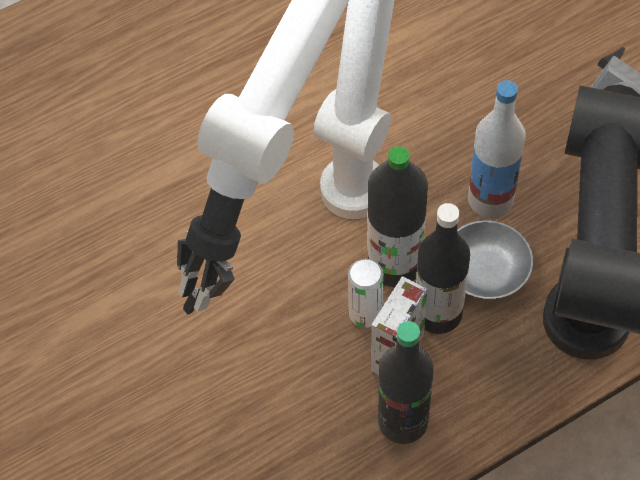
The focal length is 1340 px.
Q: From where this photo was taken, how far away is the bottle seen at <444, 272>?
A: 193cm
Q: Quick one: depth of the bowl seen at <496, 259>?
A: 215cm
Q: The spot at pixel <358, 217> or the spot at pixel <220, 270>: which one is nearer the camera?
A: the spot at pixel <220, 270>
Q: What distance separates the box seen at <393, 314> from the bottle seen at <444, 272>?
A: 10cm
